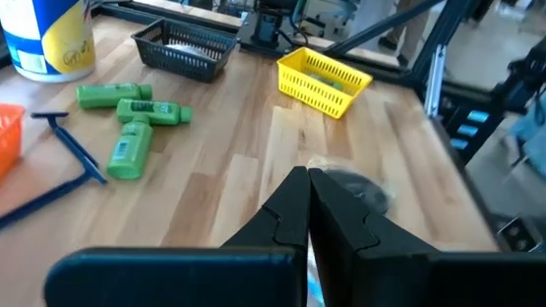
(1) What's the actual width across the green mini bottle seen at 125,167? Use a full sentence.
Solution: The green mini bottle seen at 125,167 is roughly 3.6 centimetres across.
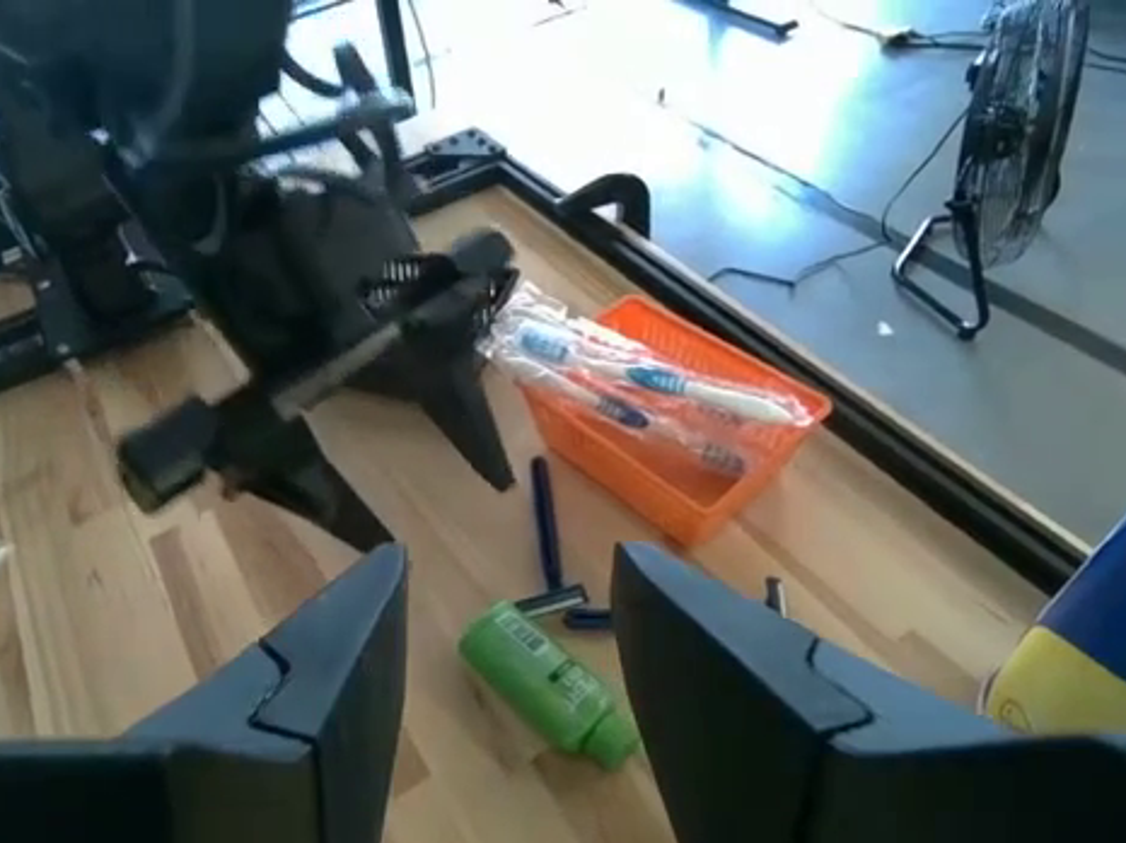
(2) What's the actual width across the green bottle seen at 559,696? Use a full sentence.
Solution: The green bottle seen at 559,696 is roughly 3.8 centimetres across.
